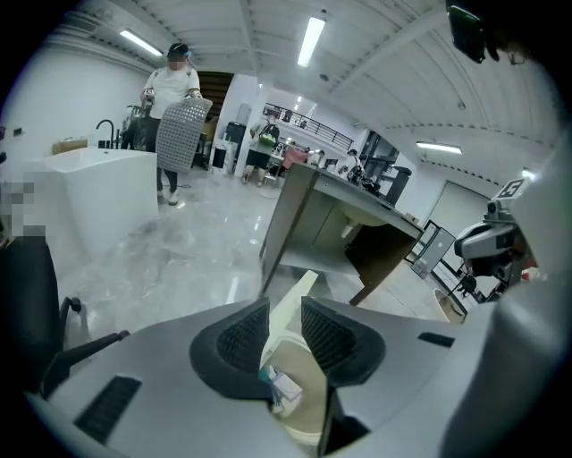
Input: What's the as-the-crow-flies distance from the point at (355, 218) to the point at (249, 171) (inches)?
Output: 107.9 in.
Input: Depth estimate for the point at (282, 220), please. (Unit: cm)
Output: 62.2 cm.
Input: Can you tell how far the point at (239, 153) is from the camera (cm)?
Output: 302.3 cm.
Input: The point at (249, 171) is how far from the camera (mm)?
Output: 2802 mm.
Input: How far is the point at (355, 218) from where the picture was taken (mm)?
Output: 657 mm.
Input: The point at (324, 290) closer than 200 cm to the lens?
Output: Yes.
